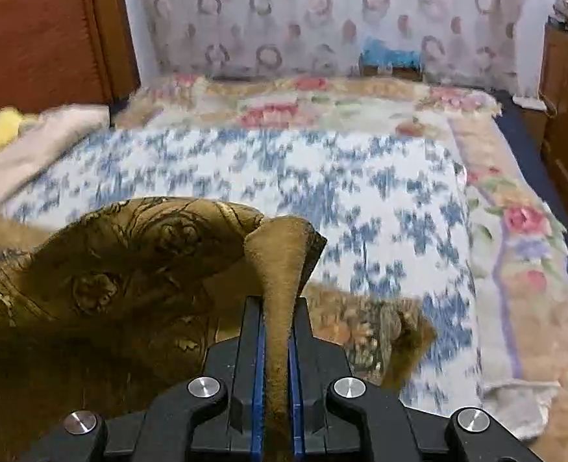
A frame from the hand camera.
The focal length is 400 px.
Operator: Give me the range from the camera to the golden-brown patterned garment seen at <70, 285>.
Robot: Somewhere near 14.1 centimetres.
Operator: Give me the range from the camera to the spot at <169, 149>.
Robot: Somewhere near 49.7 centimetres.
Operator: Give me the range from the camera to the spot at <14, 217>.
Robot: Somewhere near 39.8 centimetres.
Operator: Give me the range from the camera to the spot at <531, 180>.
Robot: Somewhere near 88.0 centimetres.
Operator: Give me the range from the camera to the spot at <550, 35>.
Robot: Somewhere near 154.1 centimetres.
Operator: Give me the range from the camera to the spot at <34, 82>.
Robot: Somewhere near 110.6 centimetres.
